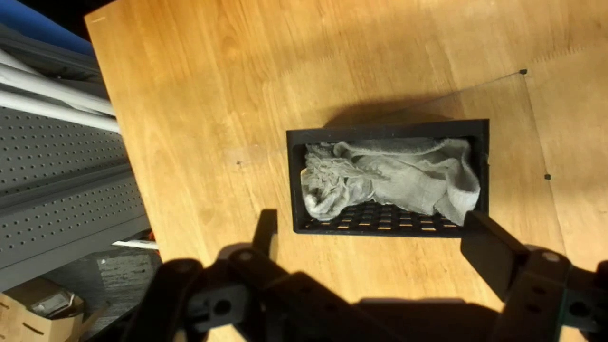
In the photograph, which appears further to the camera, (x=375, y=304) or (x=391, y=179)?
(x=391, y=179)

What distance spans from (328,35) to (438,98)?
0.129m

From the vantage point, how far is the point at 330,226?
0.941ft

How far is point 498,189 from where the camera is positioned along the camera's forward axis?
0.342 m

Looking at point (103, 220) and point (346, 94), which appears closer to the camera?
point (346, 94)

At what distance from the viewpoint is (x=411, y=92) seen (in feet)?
1.150

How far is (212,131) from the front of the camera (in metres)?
0.416

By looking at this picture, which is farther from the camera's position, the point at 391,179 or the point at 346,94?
the point at 346,94

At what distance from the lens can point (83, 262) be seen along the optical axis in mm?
1651

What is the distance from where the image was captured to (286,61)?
37.9 cm

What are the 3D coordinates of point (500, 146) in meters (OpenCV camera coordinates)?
(0.188, -0.025, 0.336)

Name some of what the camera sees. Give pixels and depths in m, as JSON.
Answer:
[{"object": "towel", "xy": [403, 185], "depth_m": 0.303}]

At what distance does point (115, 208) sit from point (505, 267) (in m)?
1.189

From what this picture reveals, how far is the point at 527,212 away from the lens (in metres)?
0.338

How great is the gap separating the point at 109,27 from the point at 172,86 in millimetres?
110

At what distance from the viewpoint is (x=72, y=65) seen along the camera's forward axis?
1.028 metres

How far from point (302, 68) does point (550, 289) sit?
32.6 centimetres

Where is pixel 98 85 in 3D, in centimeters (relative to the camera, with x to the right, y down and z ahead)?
(-67.1, -28.5, 113.3)
